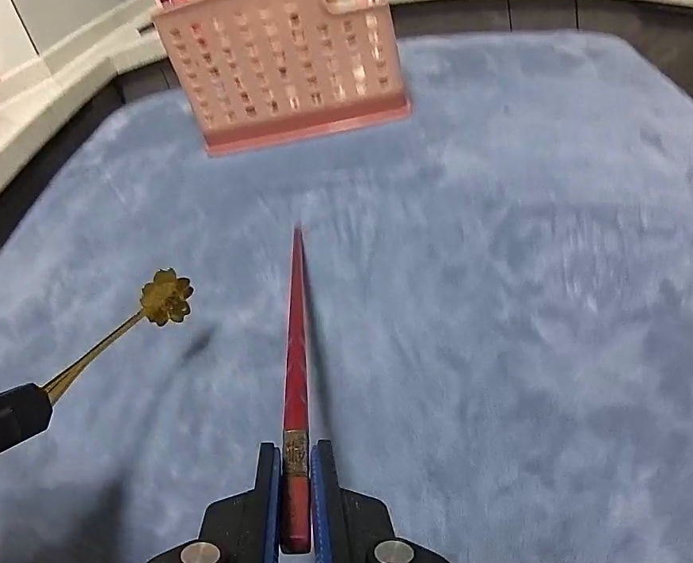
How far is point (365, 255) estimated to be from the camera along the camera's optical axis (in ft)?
0.937

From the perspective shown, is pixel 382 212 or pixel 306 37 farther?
pixel 306 37

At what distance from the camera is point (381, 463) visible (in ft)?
0.633

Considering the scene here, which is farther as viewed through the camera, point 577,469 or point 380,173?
point 380,173

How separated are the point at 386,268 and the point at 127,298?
0.170 meters

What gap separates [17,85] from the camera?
0.744 m

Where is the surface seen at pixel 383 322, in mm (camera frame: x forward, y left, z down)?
(247, -19, 21)

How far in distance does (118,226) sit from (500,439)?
0.333 meters

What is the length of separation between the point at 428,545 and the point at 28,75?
98.5 centimetres

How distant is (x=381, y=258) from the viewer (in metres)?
0.281

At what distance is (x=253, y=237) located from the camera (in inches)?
12.59

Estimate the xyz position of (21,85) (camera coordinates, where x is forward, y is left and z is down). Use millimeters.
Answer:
(746, 609, -403)

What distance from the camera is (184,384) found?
0.796 feet

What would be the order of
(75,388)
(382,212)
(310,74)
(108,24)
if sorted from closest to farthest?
(75,388)
(382,212)
(310,74)
(108,24)

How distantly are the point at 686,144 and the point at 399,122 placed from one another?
0.243 metres

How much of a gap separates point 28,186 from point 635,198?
663mm

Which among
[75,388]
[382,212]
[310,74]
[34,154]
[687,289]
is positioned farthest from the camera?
[34,154]

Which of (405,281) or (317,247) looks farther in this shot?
(317,247)

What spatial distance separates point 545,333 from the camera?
0.222m

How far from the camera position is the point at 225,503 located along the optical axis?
90 mm

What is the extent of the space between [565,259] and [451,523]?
157 mm

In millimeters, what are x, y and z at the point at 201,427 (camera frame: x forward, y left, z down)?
(222, 70, 70)

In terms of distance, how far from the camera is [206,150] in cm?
42.5
